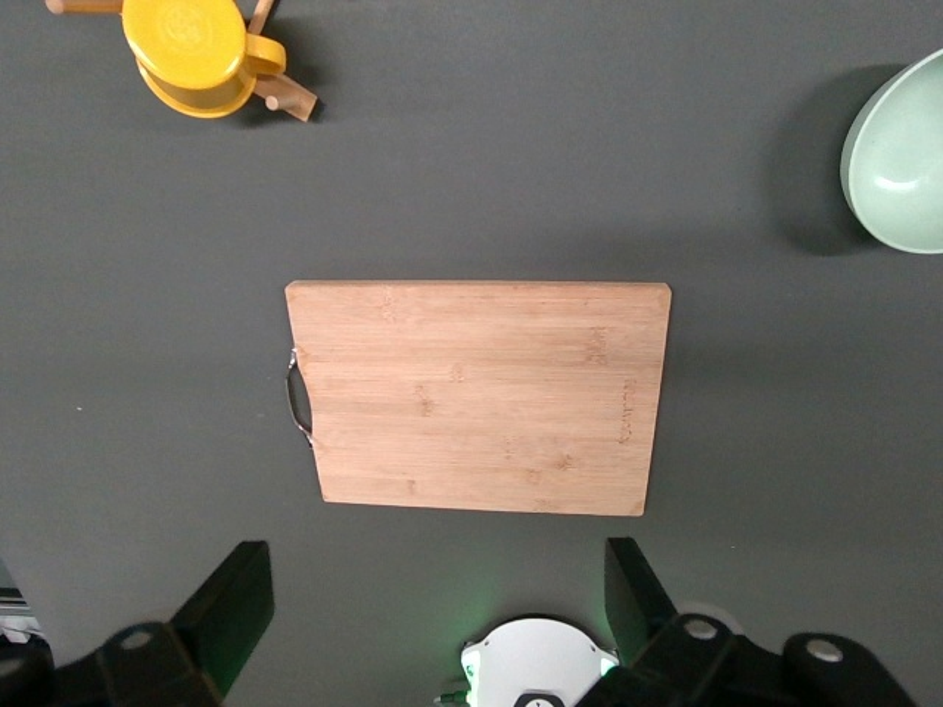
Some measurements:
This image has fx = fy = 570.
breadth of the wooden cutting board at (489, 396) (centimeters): 32.5
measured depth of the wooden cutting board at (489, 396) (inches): 20.7
